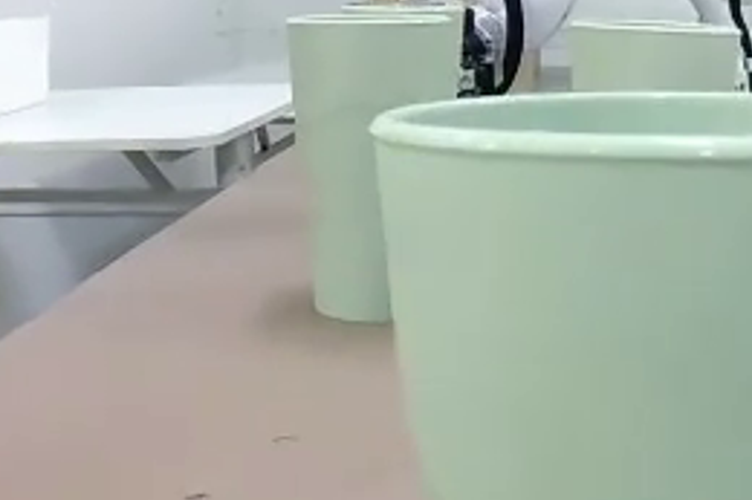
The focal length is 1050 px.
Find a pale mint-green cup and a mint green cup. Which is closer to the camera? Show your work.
Pale mint-green cup: pixel (684, 310), depth ≈ 10.1 cm
Mint green cup: pixel (643, 56), depth ≈ 48.2 cm
Comparison: 10.1 < 48.2
Answer: pale mint-green cup
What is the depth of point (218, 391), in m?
0.473
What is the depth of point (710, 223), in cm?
9.8
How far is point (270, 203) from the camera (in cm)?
83.1
